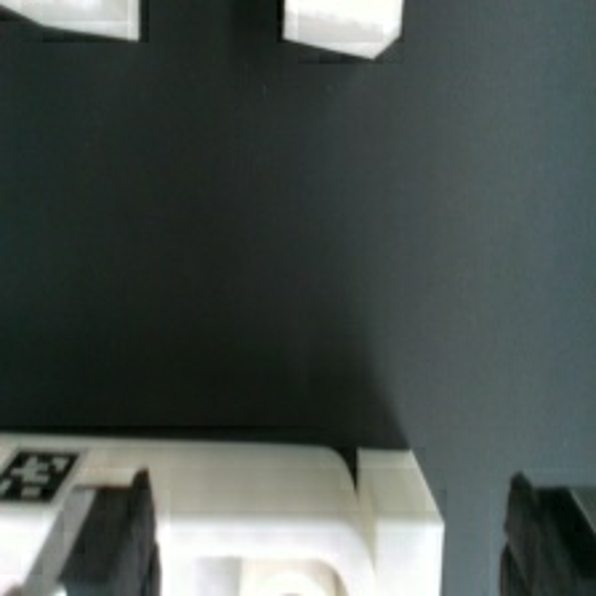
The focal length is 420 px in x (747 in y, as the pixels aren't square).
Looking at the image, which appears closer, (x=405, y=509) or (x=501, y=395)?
(x=405, y=509)

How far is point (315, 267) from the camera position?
0.148 m

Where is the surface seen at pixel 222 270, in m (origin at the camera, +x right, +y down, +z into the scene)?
(-0.028, -0.005, 0.146)

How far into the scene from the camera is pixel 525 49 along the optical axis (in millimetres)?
145

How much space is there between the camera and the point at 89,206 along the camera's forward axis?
14.1 cm

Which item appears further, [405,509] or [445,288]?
[445,288]

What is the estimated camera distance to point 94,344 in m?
0.146

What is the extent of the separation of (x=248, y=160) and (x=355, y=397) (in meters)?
0.061

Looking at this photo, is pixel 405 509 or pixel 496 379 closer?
pixel 405 509

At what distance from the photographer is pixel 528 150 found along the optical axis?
149 millimetres

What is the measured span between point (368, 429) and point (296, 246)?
4.7 centimetres

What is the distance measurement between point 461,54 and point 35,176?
0.474 feet

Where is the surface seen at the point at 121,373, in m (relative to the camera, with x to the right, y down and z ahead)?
(-0.063, 0.016, 0.148)

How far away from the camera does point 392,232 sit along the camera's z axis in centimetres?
14.9

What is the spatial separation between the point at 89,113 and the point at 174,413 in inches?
2.50

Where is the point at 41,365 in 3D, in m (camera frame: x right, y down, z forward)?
(-0.090, 0.014, 0.145)

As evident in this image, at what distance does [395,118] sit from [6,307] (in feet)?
0.450

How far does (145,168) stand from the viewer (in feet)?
0.464

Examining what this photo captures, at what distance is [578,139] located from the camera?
15.0 centimetres

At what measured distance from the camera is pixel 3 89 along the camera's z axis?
5.34 inches

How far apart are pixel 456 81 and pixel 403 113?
1.9cm
